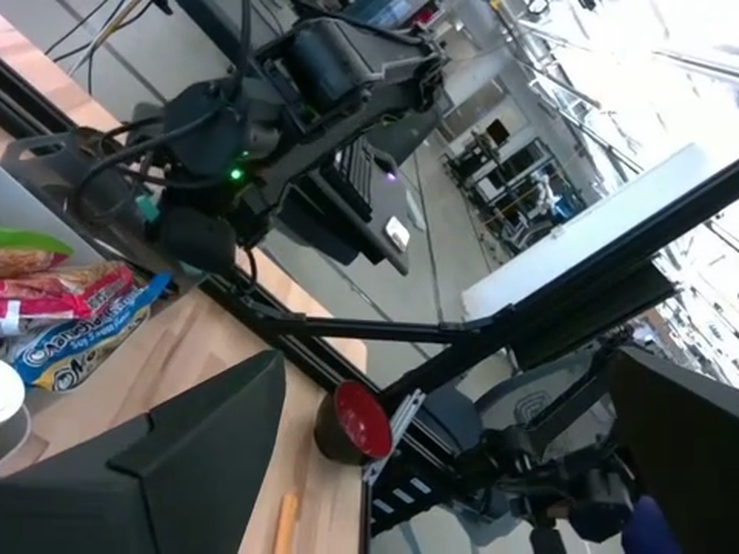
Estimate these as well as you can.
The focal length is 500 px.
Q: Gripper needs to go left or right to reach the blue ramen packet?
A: Left
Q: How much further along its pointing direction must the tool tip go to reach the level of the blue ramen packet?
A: About 19.6 cm
